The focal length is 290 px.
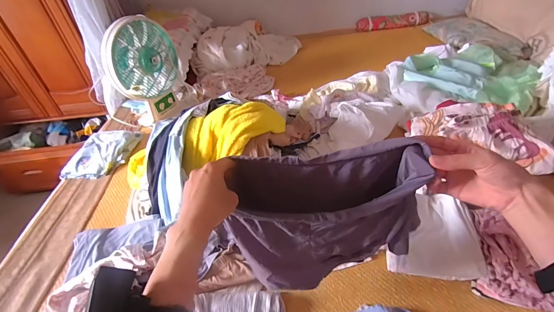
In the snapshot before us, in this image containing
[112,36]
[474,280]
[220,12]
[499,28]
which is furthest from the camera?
[220,12]

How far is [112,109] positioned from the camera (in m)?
1.348

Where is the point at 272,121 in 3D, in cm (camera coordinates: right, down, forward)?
(-1.3, -9.8, 84.2)

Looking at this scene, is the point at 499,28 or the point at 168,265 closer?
the point at 168,265

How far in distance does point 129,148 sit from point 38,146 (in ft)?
2.730

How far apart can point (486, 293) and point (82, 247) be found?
0.945 meters

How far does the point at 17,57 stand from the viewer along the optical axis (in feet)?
4.457

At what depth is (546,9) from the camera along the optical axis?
46.47 inches

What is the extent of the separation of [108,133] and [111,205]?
39.5 centimetres

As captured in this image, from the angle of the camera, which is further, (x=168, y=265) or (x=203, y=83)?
(x=203, y=83)

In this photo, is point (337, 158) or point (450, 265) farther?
point (450, 265)

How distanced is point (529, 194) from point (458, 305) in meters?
0.374

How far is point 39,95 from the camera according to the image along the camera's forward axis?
58.29 inches

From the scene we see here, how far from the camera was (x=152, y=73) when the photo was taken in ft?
3.686

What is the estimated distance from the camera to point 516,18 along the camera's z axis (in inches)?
51.78

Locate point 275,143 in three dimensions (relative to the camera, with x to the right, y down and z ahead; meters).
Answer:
(-0.004, -0.036, 0.857)

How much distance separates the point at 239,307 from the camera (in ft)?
1.953

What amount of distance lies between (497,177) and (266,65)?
1.304 meters

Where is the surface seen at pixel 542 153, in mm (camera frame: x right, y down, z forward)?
(579, -6, 642)

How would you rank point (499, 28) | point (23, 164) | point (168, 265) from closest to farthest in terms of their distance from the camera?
point (168, 265) → point (499, 28) → point (23, 164)

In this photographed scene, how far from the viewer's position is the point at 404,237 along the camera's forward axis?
47.7 cm

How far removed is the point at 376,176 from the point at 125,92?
0.964m

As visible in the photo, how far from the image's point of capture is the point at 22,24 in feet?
4.129
